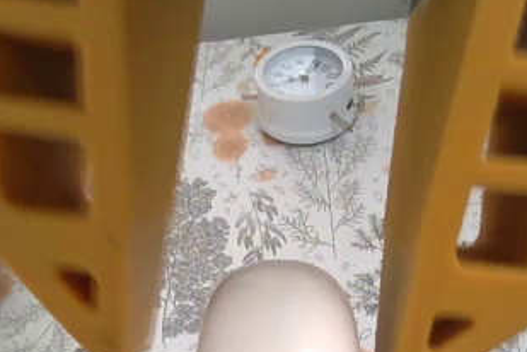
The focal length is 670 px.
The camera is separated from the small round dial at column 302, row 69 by 56.2 centimeters.
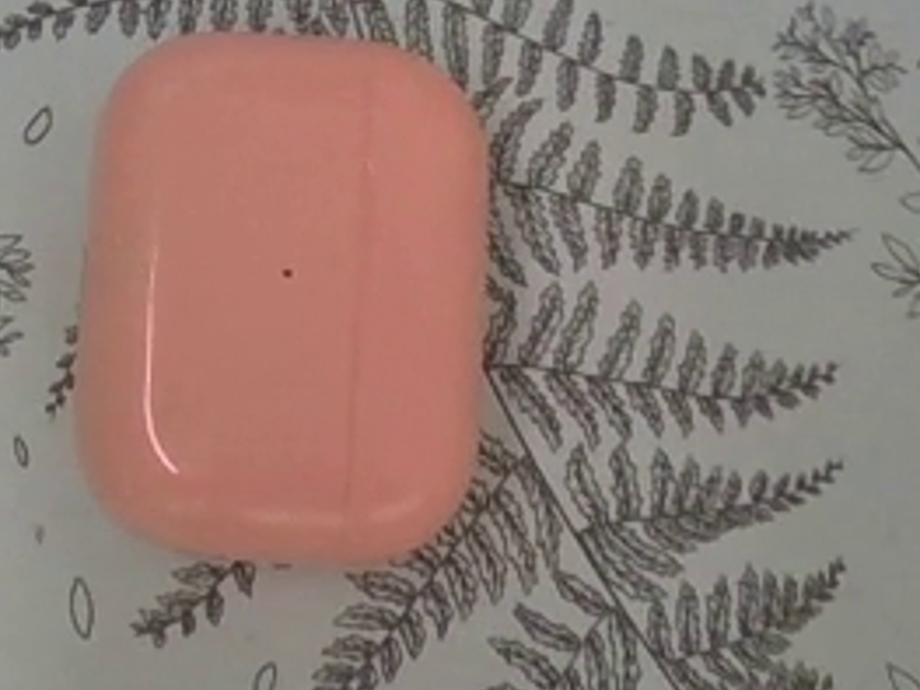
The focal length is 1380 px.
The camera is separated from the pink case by 14.9 centimeters.
